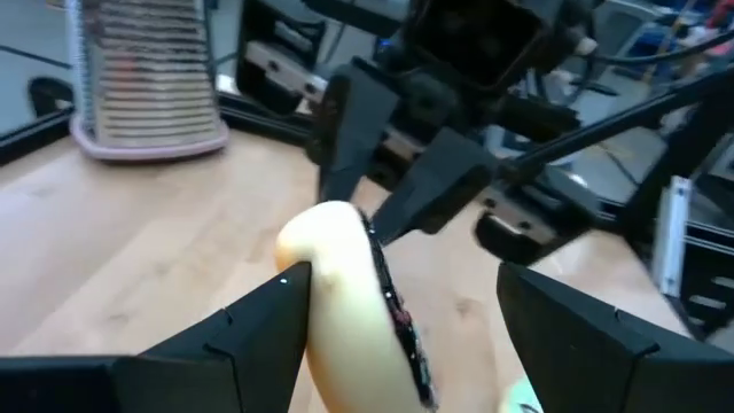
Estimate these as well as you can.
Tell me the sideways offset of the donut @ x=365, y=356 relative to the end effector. That's 11 millimetres left.
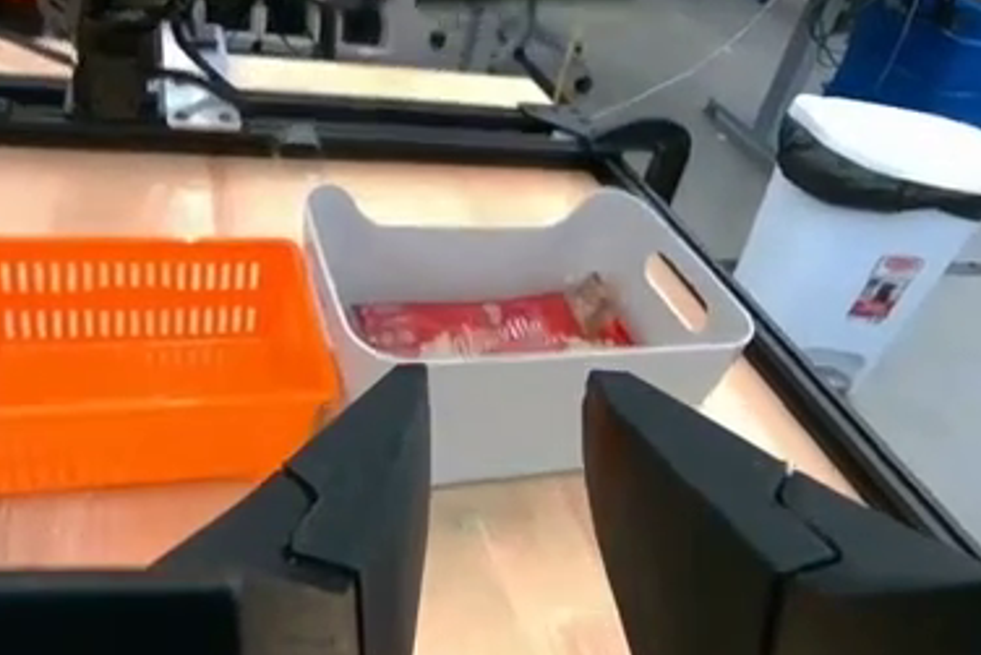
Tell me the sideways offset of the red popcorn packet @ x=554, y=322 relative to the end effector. That's 64 millimetres right.
